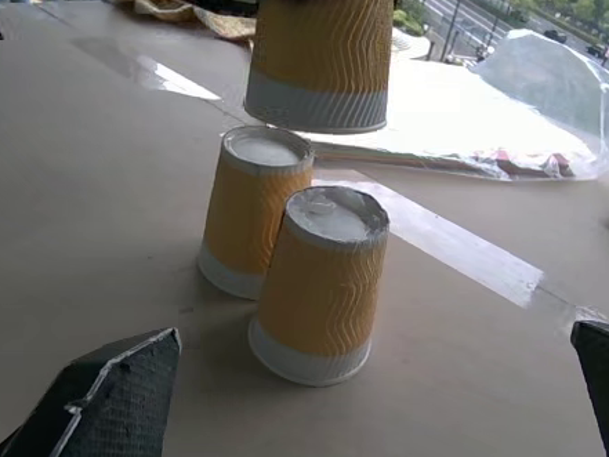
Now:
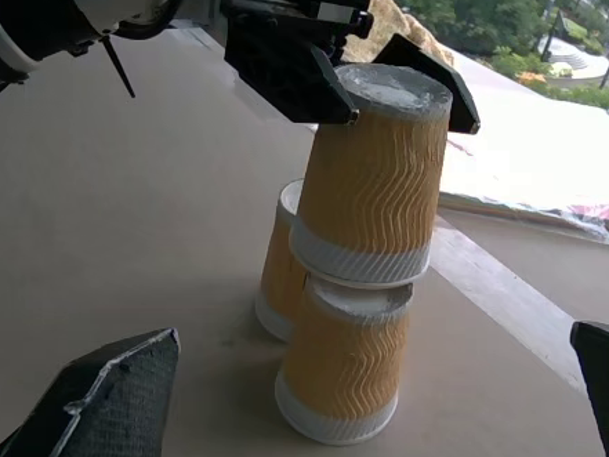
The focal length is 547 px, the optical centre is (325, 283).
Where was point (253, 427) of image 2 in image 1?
[241, 383]
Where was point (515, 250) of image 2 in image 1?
[430, 192]
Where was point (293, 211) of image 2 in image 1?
[242, 157]
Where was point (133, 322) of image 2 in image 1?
[70, 301]
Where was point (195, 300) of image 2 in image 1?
[134, 270]
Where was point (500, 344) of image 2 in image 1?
[445, 273]
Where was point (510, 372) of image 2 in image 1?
[461, 296]
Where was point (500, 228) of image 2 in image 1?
[410, 175]
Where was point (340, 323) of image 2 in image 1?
[328, 253]
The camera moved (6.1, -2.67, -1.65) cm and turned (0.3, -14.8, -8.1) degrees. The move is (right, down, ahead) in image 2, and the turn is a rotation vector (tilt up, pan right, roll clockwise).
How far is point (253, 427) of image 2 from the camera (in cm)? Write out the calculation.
Same point in image 1: (241, 383)
Lens distortion: small
With the camera's turn undone = (241, 383) rotated by (-0.3, 14.8, 8.1) degrees = (369, 382)
Shift in x = 369 - 253 = 116 px
Pixels from centre = 369 - 325 = 44 px
Depth = (focal length × move right - pixels from centre × move ahead) / shift = (547 × 6.1 - 44 × (-1.65)) / 116 = (3336.7 - (-72.6)) / 116 = 3409.3 / 116 = 29.4 cm
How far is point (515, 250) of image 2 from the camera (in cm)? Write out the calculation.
Same point in image 1: (430, 192)
Lens distortion: small
With the camera's turn undone = (430, 192) rotated by (-0.3, 14.8, 8.1) degrees = (600, 214)
Shift in x = 600 - 515 = 85 px
Pixels from centre = 600 - 325 = 275 px
Depth = (focal length × move right - pixels from centre × move ahead) / shift = (547 × 6.1 - 275 × (-1.65)) / 85 = (3336.7 - (-453.75)) / 85 = 3790.45 / 85 = 44.6 cm
